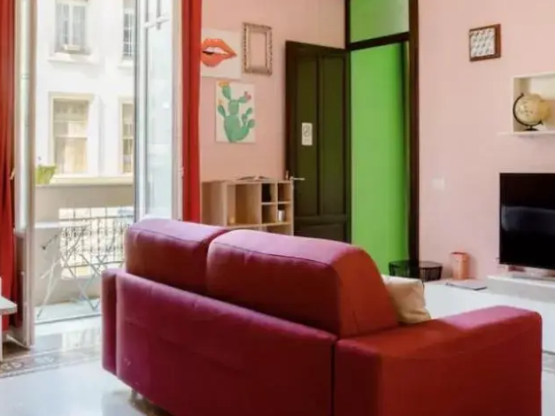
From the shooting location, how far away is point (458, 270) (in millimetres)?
3115

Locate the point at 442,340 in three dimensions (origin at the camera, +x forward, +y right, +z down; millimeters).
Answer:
(1829, 457, 372)

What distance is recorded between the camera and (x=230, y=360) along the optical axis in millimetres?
2133

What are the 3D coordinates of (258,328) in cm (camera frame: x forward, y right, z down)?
(201, -7, 39)

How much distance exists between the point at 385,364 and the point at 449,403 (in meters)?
0.30

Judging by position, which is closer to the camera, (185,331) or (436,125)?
(185,331)

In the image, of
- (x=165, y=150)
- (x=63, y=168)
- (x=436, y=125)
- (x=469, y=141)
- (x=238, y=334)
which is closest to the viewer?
(x=238, y=334)

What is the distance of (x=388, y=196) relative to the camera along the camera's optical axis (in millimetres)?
5022

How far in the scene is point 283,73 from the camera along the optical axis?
16.9 feet

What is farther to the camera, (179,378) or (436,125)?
(436,125)

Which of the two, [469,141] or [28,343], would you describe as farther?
[28,343]

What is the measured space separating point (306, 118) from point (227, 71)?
817mm

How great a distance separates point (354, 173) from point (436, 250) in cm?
178

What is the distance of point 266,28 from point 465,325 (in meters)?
3.66

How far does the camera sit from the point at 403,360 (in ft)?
5.65

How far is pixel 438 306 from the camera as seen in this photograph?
6.87 feet

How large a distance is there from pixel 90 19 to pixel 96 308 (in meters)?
2.64

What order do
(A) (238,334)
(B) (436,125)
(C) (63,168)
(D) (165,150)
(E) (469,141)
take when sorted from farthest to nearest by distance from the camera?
(C) (63,168) > (D) (165,150) > (B) (436,125) > (E) (469,141) > (A) (238,334)

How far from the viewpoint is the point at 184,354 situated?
2356 millimetres

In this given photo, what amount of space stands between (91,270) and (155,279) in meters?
2.73

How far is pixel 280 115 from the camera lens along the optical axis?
5.16 meters

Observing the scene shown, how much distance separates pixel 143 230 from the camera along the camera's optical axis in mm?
2674

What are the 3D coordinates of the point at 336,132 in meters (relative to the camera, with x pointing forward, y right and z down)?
(5.37, 0.49, -0.66)
